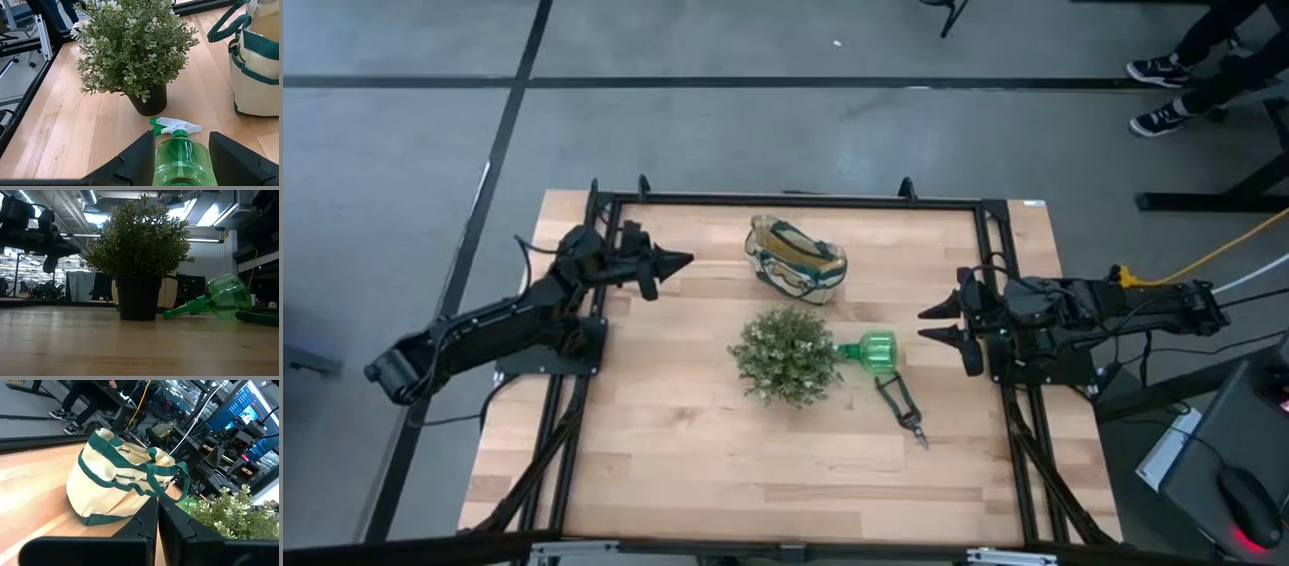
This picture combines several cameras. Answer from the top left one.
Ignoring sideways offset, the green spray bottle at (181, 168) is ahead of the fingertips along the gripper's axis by 0.072 meters.
